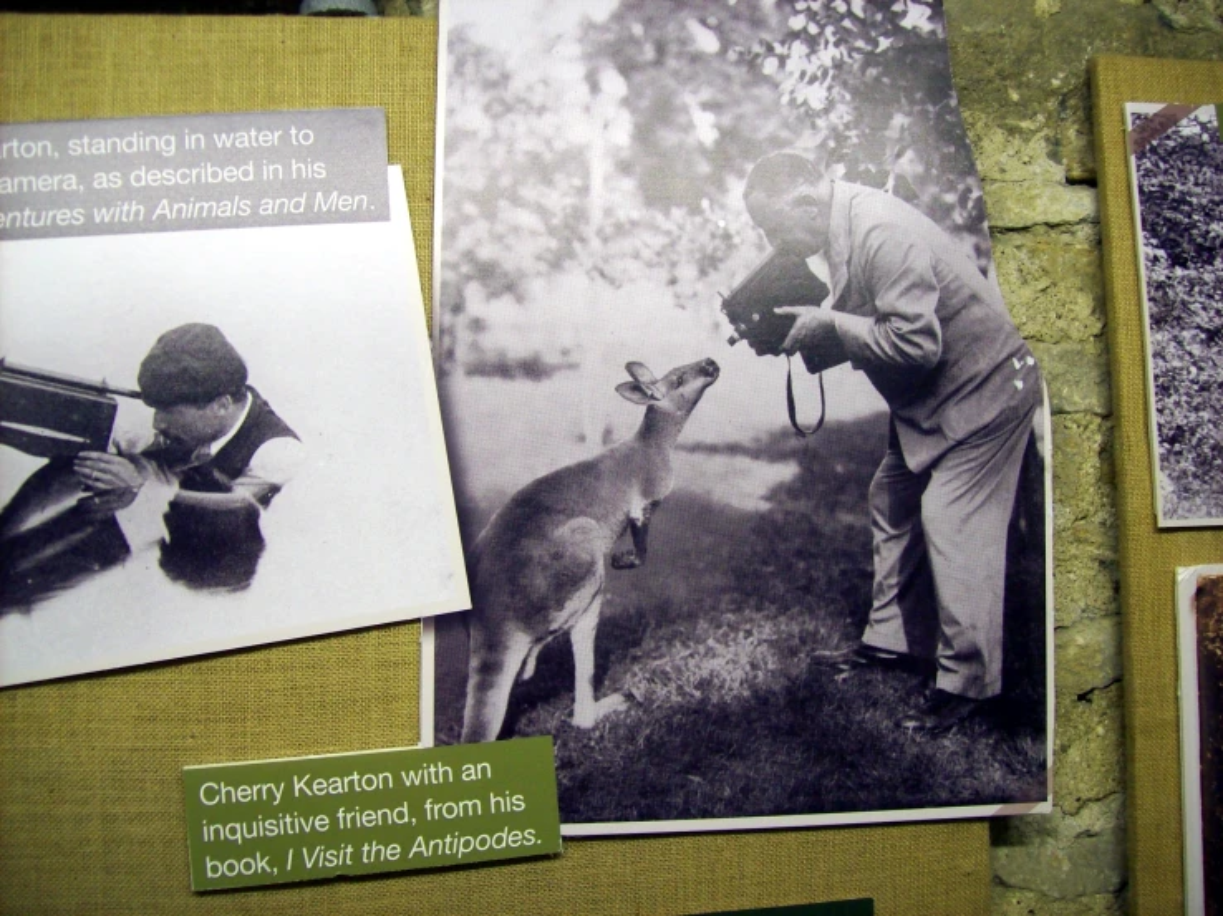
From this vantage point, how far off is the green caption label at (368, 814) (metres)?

0.396m

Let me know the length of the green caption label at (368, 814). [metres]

0.138m

